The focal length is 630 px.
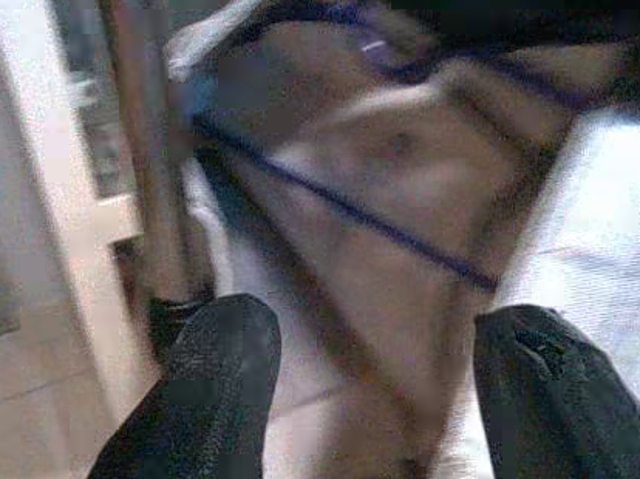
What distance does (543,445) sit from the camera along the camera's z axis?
0.231ft

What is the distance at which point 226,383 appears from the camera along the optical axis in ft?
0.240

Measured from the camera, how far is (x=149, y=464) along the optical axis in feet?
0.205

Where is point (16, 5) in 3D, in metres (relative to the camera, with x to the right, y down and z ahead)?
(-0.327, -0.251, 0.698)

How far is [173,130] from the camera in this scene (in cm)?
20.6

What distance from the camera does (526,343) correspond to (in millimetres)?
80

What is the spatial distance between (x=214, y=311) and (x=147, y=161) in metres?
0.122

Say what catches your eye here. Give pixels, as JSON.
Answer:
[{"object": "rack post", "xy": [139, 113]}]

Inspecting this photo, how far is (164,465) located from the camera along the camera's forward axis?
2.44 inches

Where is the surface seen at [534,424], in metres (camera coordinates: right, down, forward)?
(0.025, 0.022, 0.073)

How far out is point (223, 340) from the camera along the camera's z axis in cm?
8.1

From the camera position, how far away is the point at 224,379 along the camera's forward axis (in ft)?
0.242
